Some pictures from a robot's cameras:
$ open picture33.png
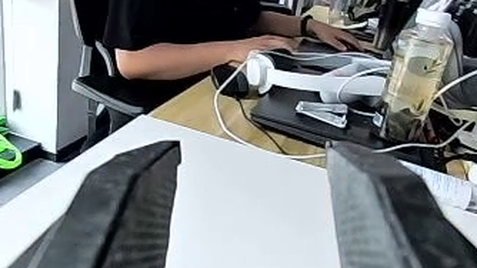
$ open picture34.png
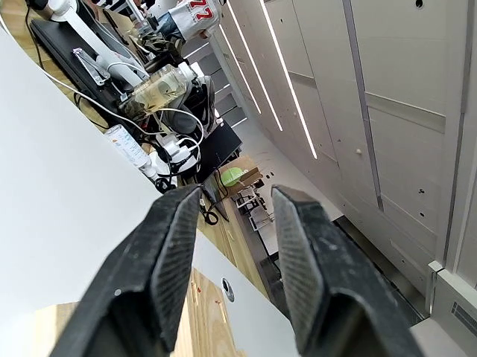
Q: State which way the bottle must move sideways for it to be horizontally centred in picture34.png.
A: right
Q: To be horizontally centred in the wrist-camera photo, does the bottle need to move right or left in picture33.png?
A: left
